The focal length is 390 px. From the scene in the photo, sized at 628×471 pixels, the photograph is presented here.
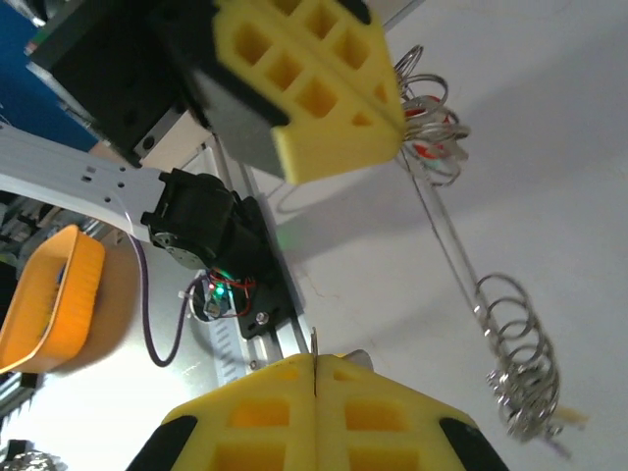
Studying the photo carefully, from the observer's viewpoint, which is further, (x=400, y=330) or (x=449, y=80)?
(x=449, y=80)

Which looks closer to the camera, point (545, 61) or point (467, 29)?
point (545, 61)

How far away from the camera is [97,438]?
1.639 feet

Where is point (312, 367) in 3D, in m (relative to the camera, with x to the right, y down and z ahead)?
(0.000, 0.028, 0.082)

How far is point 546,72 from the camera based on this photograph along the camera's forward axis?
0.381 metres

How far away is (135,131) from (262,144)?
0.164 ft

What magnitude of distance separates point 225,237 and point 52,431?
1.430ft

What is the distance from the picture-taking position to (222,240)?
1.304ft

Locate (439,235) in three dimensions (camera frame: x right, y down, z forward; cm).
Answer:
(12.0, 0.0, 36.5)

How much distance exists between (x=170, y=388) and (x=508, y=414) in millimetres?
375

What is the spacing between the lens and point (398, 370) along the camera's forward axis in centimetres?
32.9

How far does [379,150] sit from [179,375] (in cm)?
44.2

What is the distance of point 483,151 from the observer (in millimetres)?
379

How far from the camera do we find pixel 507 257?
32.2cm

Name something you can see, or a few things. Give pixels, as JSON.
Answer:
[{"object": "keyring wire", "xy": [446, 236]}, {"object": "orange bin", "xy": [49, 295]}]

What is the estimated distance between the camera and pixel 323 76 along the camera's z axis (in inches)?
4.29

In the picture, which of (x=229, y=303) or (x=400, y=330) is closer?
(x=400, y=330)

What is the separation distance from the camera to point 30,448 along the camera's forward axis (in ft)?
1.848
